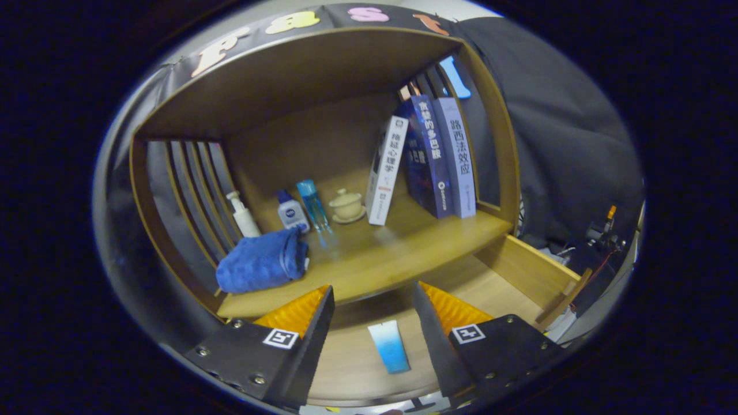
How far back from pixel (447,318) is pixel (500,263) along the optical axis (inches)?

7.5

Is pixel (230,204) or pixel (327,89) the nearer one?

pixel (327,89)

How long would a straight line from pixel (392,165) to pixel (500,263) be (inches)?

11.6

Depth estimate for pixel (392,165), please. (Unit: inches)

13.9

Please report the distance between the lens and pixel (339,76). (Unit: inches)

10.8

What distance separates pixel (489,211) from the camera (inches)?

12.0

